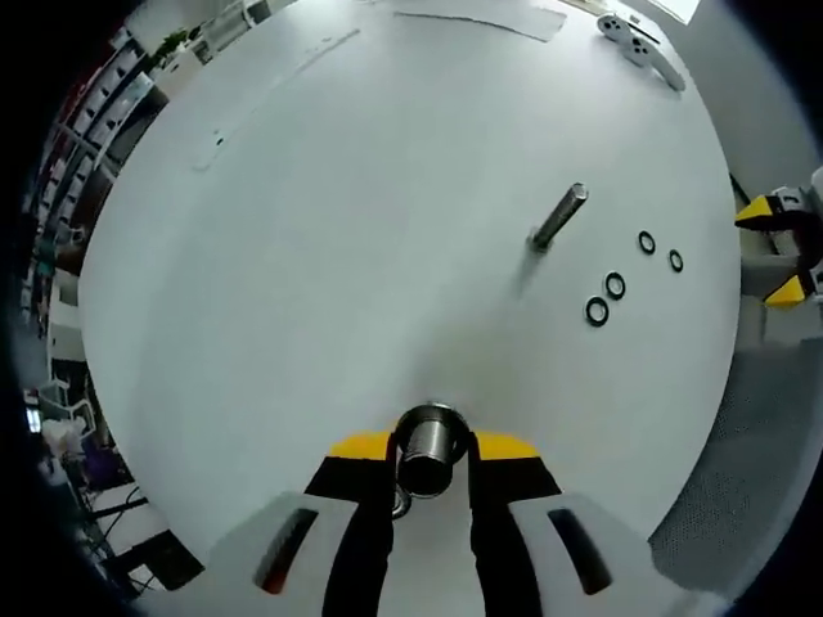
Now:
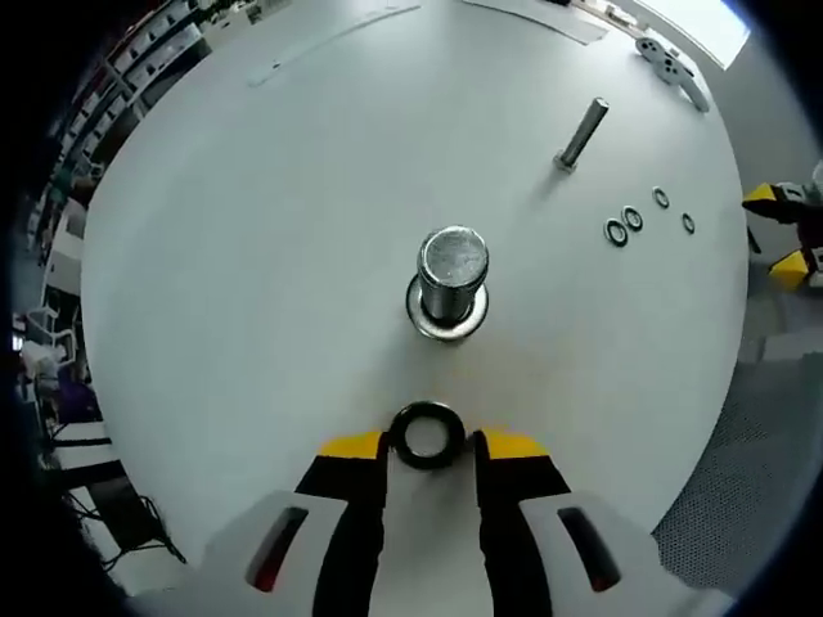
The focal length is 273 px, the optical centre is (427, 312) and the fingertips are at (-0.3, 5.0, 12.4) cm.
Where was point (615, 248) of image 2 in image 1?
[596, 328]
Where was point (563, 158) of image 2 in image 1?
[537, 239]
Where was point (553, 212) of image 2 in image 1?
[532, 301]
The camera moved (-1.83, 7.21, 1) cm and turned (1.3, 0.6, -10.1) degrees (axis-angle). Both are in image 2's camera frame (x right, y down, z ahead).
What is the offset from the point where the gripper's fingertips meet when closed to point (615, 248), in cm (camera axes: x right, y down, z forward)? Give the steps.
Same point in image 1: (596, 328)
Lens distortion: too large to triangulate
Depth by eye ≈ 13.9 cm
Right of the camera ≈ 11.8 cm
Down from the camera ≈ -4.0 cm
From the fingertips = (right, down, depth) - fingertips = (11.8, -4.0, 13.9) - (-0.3, 5.0, 12.4) = (12.1, -9.0, 1.5) cm
Between the fingers? no
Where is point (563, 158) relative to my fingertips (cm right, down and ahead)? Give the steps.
Same point in image 1: (537, 239)
Lens distortion: too large to triangulate
Depth by eye ≈ 14.3 cm
Right of the camera ≈ 9.0 cm
Down from the camera ≈ -10.2 cm
From the fingertips = (right, down, depth) - fingertips = (9.0, -10.2, 14.3) - (-0.3, 5.0, 12.4) = (9.3, -15.2, 1.9) cm
Between the fingers? no
